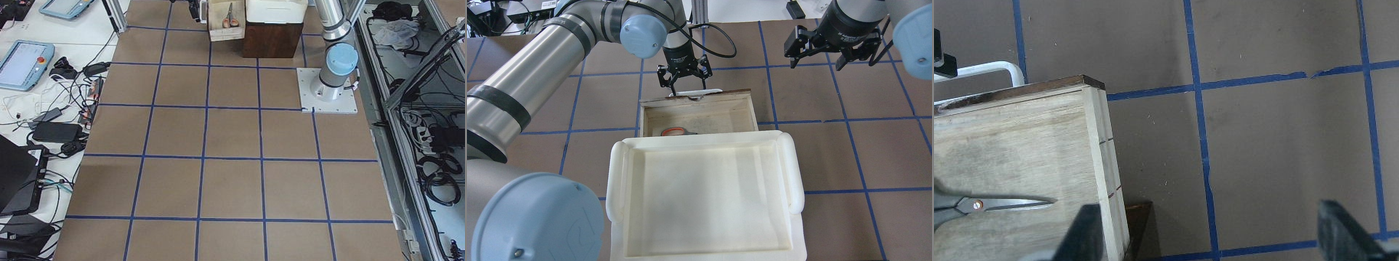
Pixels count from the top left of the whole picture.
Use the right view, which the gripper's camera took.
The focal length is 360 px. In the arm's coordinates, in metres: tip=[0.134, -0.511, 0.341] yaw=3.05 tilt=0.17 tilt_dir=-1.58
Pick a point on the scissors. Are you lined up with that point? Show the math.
Scissors: pixel (988, 203)
Spot straight below the gripper: (1195, 138)
Error right in the image: about -0.215 m
Error up in the image: about -0.051 m
Image right, in the arm's axes = (cos(yaw), sin(yaw)) = (cos(3.05), sin(3.05)) = (-0.996, 0.091)
Image up, in the arm's axes = (-sin(yaw), cos(yaw)) = (-0.091, -0.996)
Move = error right * image right + error up * image up = -0.215 * (-0.996, 0.091) + (-0.051) * (-0.091, -0.996) = (0.219, 0.031) m
Goal = tip + move = (0.134, -0.511) + (0.219, 0.031) = (0.353, -0.480) m
Distance to move = sqrt(0.219^2 + 0.031^2) = 0.221 m
Lined up (within 0.02 m)? 0.221 >= 0.02, so no
